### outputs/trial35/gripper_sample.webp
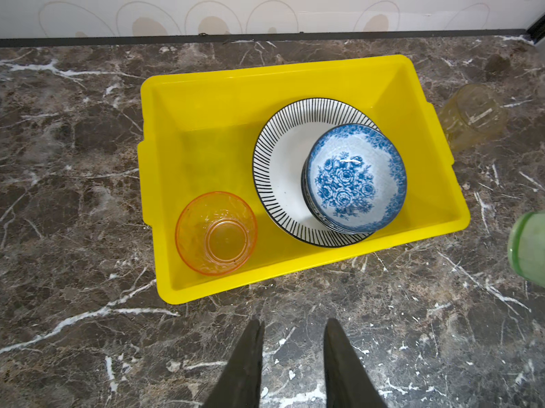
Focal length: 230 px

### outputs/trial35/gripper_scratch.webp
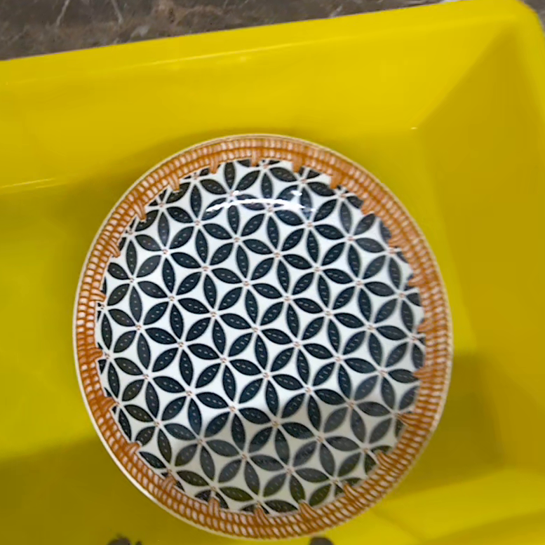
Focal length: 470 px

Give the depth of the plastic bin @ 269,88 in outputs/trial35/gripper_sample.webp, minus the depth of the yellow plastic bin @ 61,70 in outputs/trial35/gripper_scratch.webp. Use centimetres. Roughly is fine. 11
